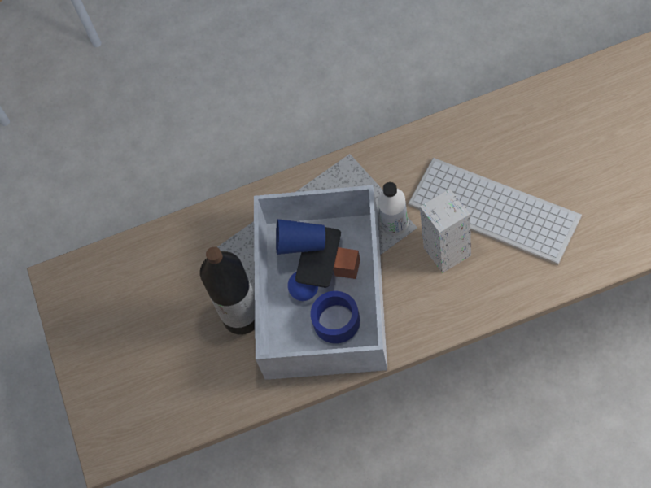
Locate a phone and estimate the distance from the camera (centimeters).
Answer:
(319, 262), 256.0 centimeters

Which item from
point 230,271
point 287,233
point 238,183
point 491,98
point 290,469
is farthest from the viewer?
point 238,183

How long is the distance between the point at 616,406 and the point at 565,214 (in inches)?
27.09

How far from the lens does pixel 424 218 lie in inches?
97.35

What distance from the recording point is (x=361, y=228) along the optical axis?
2.66 meters

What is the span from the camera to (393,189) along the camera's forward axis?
251.3 centimetres

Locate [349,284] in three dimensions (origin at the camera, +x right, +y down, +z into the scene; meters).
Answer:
(0.052, 0.088, 2.605)

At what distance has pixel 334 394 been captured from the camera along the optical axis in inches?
98.96

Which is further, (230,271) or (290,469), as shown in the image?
(290,469)

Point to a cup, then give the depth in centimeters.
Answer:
[299, 237], 252.5 centimeters

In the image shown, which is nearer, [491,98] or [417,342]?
[417,342]

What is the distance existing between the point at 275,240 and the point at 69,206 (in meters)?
1.06

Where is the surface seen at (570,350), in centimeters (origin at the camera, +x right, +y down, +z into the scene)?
(64.0, 27.8, 313.0)

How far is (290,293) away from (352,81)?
1.19 metres

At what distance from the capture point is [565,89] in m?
2.77

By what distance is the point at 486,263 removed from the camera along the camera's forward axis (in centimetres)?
259.4

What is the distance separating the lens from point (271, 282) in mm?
2630

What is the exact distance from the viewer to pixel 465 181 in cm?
267.1

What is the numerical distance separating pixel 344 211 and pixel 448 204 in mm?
298
